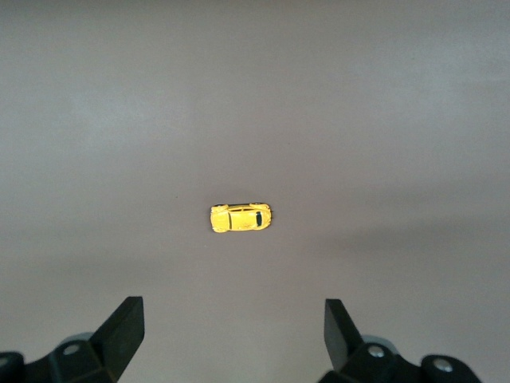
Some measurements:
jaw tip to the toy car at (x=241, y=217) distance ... 35.7 cm.
